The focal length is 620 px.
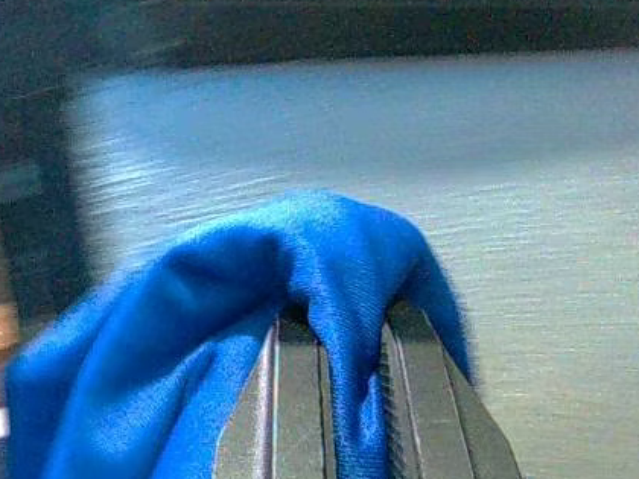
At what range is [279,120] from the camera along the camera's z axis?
20.3cm

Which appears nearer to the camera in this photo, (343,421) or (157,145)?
(343,421)

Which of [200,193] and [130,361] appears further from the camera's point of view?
[200,193]

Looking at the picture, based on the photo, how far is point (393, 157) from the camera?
0.743ft

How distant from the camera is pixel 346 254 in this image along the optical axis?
95mm

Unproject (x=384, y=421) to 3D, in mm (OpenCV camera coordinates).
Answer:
(8, 24, 82)

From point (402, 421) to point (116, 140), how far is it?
0.148 m

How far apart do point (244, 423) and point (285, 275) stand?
0.029 meters

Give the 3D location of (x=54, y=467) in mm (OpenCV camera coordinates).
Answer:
(-45, 39, 103)

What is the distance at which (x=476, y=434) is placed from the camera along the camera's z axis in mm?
77

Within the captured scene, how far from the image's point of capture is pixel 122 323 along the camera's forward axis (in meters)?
0.103

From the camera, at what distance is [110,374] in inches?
4.06

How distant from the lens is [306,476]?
0.068 meters

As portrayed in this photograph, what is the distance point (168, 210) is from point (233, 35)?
0.059 metres

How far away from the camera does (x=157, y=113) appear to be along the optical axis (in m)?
0.190

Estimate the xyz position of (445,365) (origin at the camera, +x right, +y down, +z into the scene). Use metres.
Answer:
(0.017, 0.017, 0.085)

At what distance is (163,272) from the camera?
10.2 centimetres

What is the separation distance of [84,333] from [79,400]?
0.046 feet

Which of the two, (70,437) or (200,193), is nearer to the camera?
(70,437)
